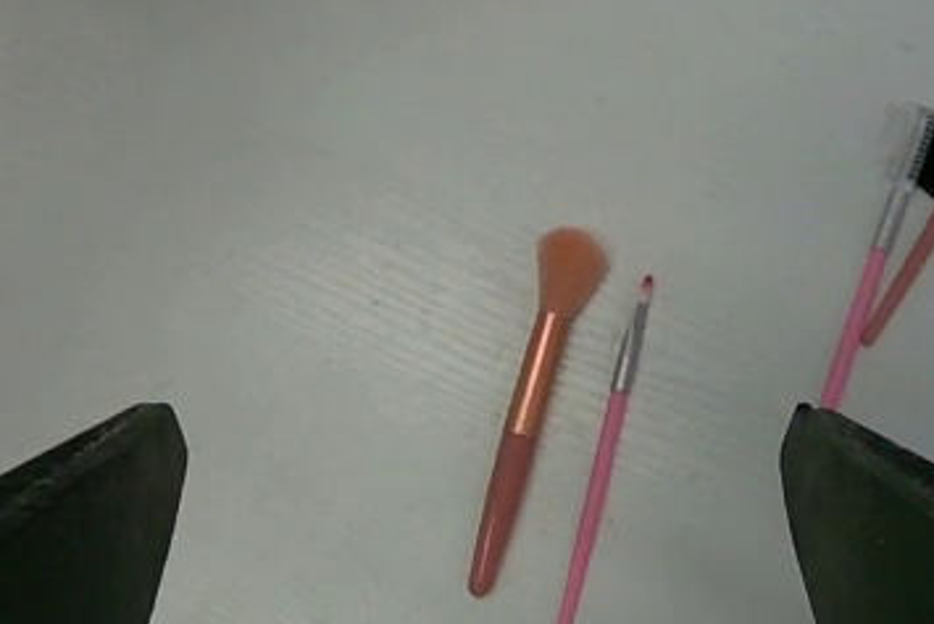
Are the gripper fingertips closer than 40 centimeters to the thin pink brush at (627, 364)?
yes

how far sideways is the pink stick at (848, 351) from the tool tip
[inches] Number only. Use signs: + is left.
-4.5

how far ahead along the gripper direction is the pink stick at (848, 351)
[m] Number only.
0.111

